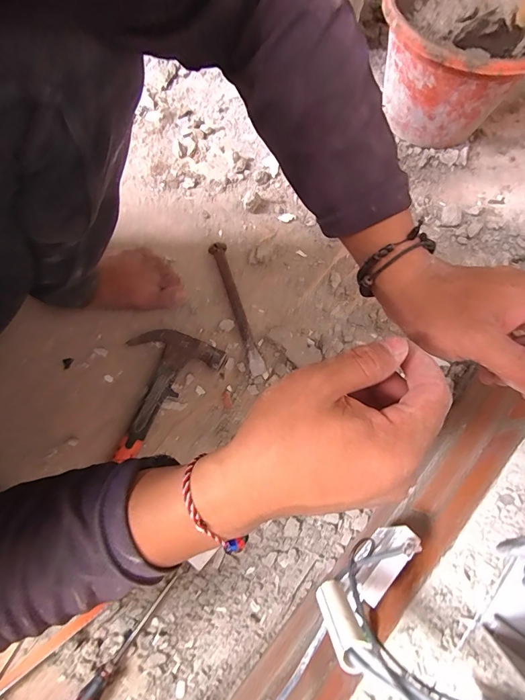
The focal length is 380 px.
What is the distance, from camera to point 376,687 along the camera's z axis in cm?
26.5

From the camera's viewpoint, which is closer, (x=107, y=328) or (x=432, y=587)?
(x=432, y=587)

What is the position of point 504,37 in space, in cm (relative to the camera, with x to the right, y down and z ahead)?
(29.8, -38.4, 46.3)

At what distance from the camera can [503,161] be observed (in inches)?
24.66

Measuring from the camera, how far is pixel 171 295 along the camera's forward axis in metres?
0.548

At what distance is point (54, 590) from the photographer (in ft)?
0.671

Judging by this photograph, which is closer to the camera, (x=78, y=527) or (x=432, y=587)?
(x=78, y=527)

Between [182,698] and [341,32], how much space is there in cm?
62.6

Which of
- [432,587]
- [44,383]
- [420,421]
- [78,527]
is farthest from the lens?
[44,383]

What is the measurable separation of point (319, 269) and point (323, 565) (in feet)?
1.327

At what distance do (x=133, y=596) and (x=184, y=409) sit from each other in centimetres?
22.8

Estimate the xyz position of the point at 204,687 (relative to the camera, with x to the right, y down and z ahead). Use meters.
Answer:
(-0.066, 0.381, 0.425)

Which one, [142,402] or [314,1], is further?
[142,402]

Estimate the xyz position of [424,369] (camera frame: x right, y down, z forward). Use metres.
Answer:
(0.087, 0.011, 0.203)

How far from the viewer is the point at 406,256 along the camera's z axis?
0.790ft

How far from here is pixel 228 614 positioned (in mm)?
447

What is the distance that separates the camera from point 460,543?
29.2cm

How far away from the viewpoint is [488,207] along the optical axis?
60.8cm

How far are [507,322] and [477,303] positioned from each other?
2.3cm

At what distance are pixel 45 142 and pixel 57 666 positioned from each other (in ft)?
1.757

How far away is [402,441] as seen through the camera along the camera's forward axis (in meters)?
0.171

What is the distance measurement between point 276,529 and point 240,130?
625 millimetres

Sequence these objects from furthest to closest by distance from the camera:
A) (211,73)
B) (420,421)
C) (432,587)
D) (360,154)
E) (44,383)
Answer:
(211,73) > (44,383) > (432,587) > (360,154) > (420,421)
